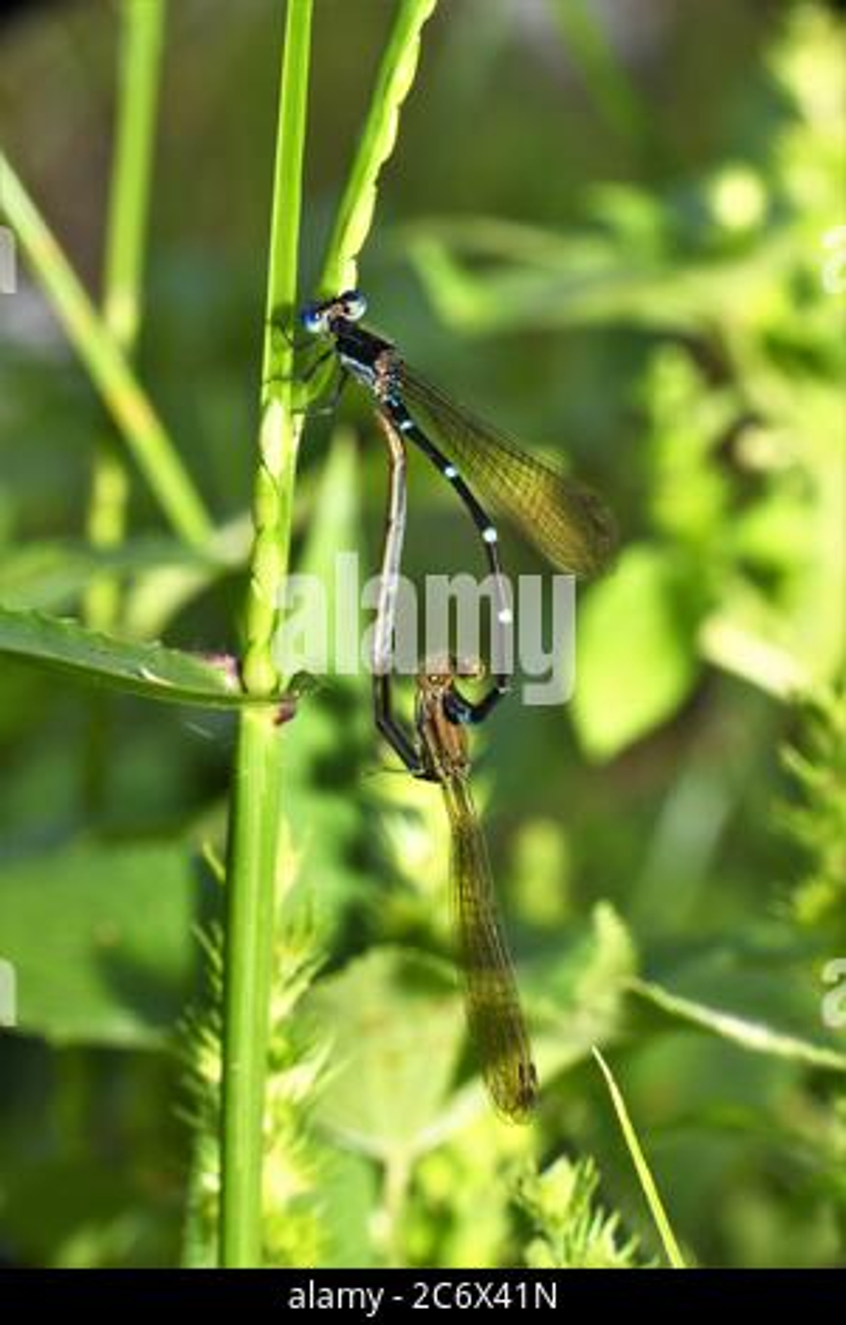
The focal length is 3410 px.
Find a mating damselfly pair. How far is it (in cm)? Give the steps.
Location: (438, 686)
Edge pixels: (353, 291), (511, 1114)
Span in pixels = √((511 - 353)² + (1114 - 291)²) = 838 px
Real span ≈ 5.1 cm
Distance from the camera = focal length · real span / span in pixels = 3410 · 5.1 / 838 = 20.8 cm
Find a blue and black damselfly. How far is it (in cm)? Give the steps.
Location: (466, 472)
Edge pixels: (353, 291), (506, 692)
Span in pixels = √((506 - 353)² + (692 - 291)²) = 429 px
Real span ≈ 2.8 cm
Distance from the camera = focal length · real span / span in pixels = 3410 · 2.8 / 429 = 22.3 cm
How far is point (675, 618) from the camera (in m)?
0.264
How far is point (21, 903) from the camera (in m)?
0.216
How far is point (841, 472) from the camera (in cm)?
27.0
